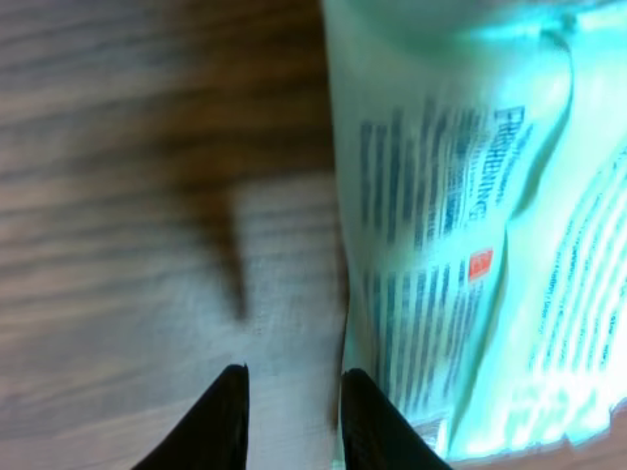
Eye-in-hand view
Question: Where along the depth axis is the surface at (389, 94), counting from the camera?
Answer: 2.8 inches

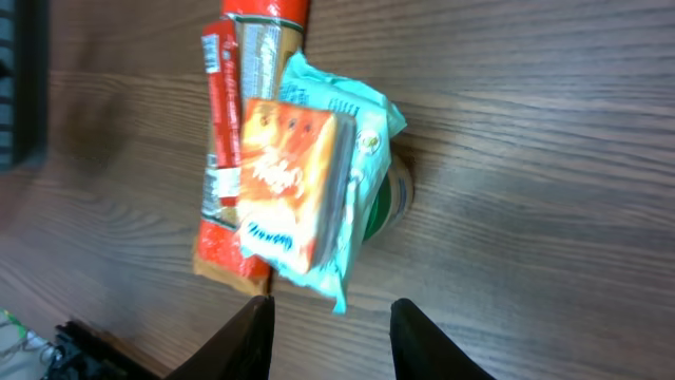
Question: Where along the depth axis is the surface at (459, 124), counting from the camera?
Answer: 9.7 inches

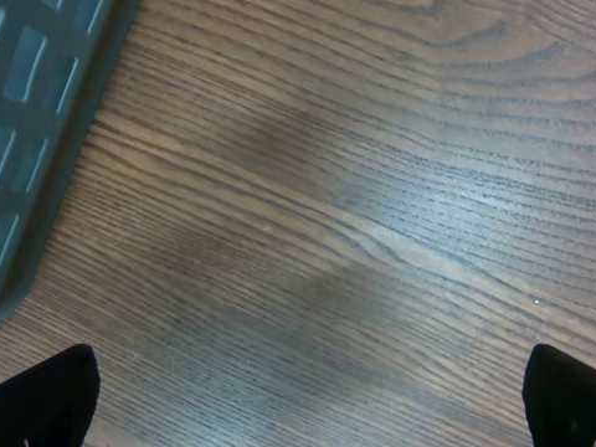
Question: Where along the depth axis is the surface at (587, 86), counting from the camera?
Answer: 7.9 inches

